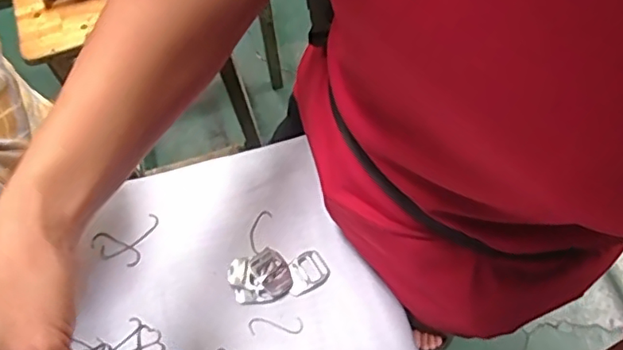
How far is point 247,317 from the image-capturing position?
1.540 feet

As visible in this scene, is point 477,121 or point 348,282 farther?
point 348,282

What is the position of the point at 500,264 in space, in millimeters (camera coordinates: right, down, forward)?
(120, 57, 361)

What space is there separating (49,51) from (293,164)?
48.4 centimetres

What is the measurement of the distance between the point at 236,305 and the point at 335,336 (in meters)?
0.09

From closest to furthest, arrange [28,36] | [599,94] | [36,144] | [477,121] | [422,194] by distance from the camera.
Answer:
[599,94] < [477,121] < [36,144] < [422,194] < [28,36]

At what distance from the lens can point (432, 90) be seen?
0.747 ft

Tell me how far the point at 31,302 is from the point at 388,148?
0.631 ft

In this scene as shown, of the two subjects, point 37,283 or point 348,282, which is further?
point 348,282

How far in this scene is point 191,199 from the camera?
51.3 cm

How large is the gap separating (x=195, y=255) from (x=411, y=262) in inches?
7.85

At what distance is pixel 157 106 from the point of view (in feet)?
1.01

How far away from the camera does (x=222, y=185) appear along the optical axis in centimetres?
52.0

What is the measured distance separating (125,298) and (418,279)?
0.805ft

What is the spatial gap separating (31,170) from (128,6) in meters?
0.10

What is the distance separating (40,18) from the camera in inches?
32.35

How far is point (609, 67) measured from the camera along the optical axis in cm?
17.1

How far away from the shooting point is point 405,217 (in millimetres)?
374

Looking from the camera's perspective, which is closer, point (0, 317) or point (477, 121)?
point (477, 121)

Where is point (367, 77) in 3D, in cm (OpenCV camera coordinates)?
(2.7, -4.7, 27.1)

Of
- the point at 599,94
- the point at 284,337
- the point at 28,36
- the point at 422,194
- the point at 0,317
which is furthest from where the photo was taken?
the point at 28,36

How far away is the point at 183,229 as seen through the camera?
503 millimetres

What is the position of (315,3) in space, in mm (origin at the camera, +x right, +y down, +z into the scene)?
(3, -128, 419)
